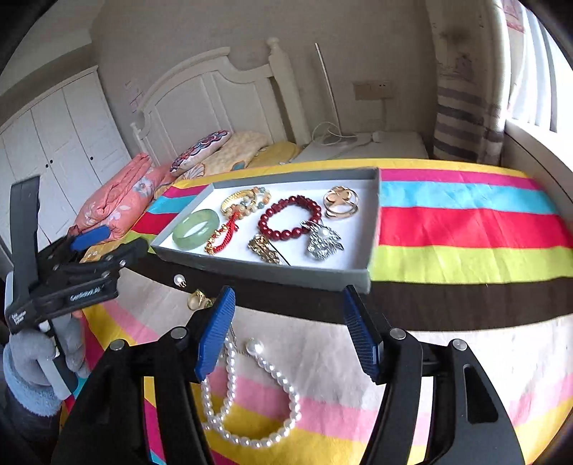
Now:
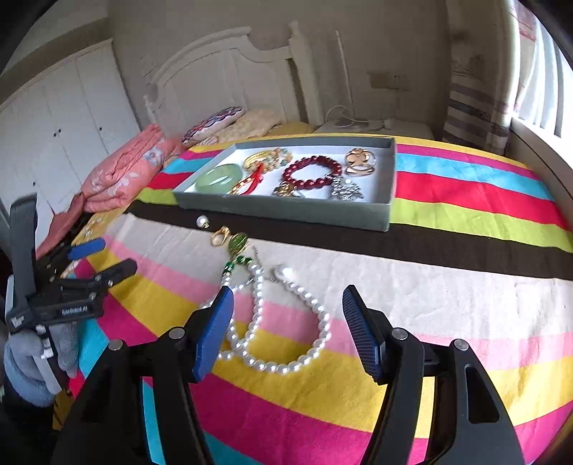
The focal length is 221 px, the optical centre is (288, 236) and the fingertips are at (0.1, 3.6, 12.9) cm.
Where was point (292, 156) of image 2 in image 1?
[270, 195]
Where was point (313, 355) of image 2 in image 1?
[284, 433]
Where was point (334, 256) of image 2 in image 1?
[308, 327]
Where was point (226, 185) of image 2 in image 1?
[202, 237]
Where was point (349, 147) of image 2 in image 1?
[330, 183]
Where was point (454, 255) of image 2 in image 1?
[445, 315]
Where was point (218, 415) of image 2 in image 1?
out of view
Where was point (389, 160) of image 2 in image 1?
[373, 195]
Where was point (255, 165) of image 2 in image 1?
[231, 211]
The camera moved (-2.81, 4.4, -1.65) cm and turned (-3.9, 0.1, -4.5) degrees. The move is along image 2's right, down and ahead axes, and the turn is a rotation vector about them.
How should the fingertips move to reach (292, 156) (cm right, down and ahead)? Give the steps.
In image 1: (270, 195)
Lens distortion: too large to triangulate
Depth: about 33.5 cm
Right of the camera: about 0.6 cm
Down from the camera: about -12.8 cm
Offset = (right, down, depth) - fingertips = (0.6, -12.8, 33.5) - (0.1, 3.6, 12.9) = (0.5, -16.4, 20.6) cm
Between the fingers? no
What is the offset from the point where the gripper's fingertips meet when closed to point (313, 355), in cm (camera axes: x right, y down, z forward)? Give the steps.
In image 1: (284, 433)
Lens distortion: too large to triangulate
Depth: about 12.3 cm
Right of the camera: about 1.6 cm
Down from the camera: about 7.4 cm
Offset = (right, down, depth) - fingertips = (1.6, 7.4, 12.3) - (0.1, 3.6, 12.9) = (1.5, 3.8, -0.6) cm
Between the fingers? no
